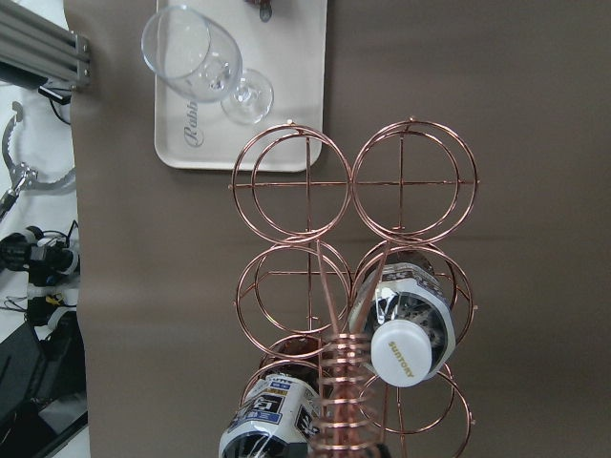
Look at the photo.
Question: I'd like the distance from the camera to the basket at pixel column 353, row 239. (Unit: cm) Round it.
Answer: approx. 56cm

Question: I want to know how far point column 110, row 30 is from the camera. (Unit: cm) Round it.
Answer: approx. 59cm

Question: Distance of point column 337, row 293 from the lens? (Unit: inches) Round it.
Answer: approx. 22in

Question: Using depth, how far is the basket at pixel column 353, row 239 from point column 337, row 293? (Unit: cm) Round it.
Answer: approx. 7cm

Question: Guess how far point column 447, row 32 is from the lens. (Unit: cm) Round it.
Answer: approx. 52cm

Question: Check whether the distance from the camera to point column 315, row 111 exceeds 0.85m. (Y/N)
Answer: N

